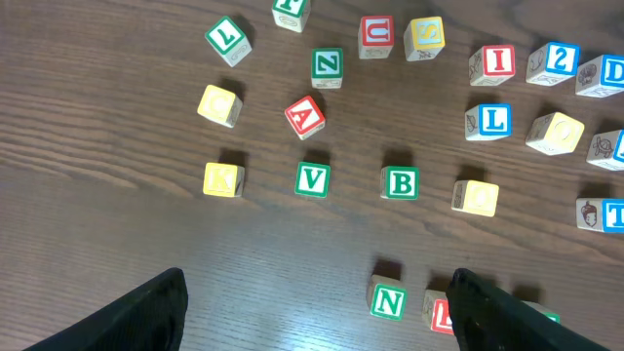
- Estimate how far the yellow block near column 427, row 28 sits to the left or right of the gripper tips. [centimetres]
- Right: 10.8 cm
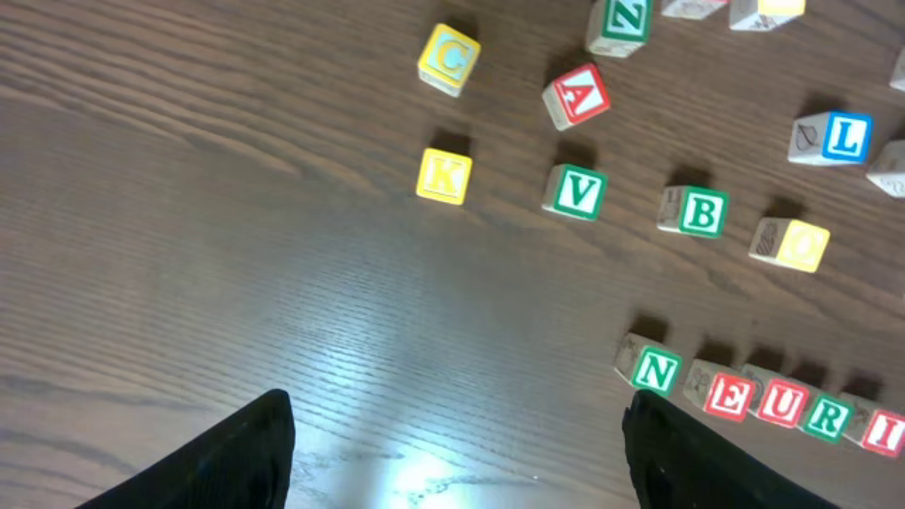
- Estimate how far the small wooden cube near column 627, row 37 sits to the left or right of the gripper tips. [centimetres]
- Right: 10.6 cm
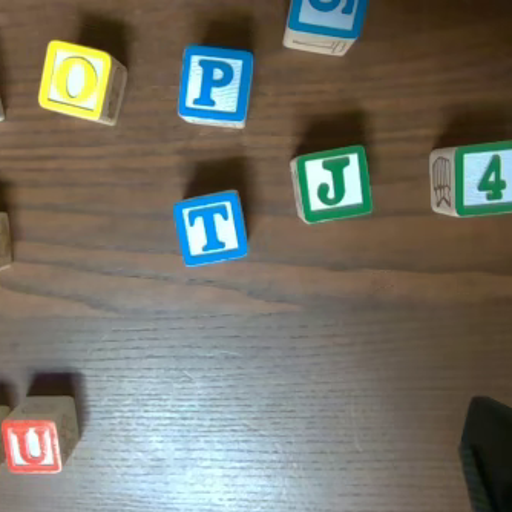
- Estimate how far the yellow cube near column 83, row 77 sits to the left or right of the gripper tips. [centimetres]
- Left: 5.0 cm
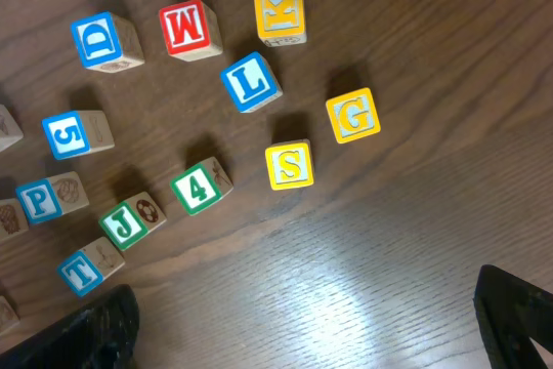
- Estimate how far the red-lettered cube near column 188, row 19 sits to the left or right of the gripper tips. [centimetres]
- Left: 7.0 cm
